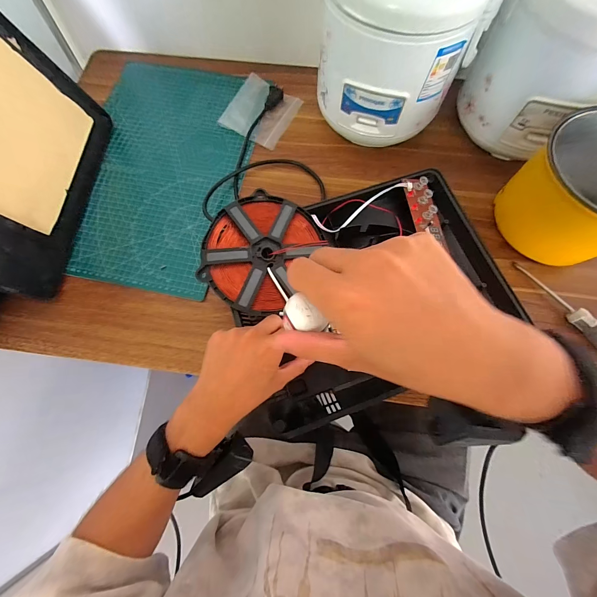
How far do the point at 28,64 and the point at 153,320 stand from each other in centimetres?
39.8

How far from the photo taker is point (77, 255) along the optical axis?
43.5 cm

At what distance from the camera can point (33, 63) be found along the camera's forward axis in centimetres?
40.7

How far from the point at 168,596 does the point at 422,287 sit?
33.6cm

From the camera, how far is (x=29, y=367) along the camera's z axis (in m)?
0.60

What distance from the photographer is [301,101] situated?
0.53 metres

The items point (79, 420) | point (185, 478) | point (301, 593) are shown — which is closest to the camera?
point (301, 593)

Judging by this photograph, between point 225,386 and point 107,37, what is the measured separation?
74.7 cm

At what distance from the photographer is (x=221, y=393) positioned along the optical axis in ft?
0.89

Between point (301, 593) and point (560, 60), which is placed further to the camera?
point (560, 60)

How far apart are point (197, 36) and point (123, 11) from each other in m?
0.14

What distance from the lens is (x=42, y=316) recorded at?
1.329ft

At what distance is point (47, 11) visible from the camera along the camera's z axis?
0.50 metres

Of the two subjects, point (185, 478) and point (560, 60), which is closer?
point (185, 478)

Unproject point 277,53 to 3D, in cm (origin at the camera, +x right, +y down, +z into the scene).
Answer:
(-4.5, -53.0, 61.7)

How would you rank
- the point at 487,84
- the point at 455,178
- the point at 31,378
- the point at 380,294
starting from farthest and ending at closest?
the point at 31,378, the point at 455,178, the point at 487,84, the point at 380,294

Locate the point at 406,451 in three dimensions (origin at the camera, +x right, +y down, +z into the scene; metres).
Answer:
(0.181, 0.255, 0.476)

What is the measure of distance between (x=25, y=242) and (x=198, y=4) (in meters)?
0.57

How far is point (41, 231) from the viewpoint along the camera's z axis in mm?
402

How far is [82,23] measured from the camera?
547 millimetres

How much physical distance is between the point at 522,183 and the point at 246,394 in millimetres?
448

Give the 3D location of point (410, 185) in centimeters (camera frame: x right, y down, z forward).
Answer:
(16.0, -16.2, 40.6)

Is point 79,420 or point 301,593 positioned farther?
point 79,420
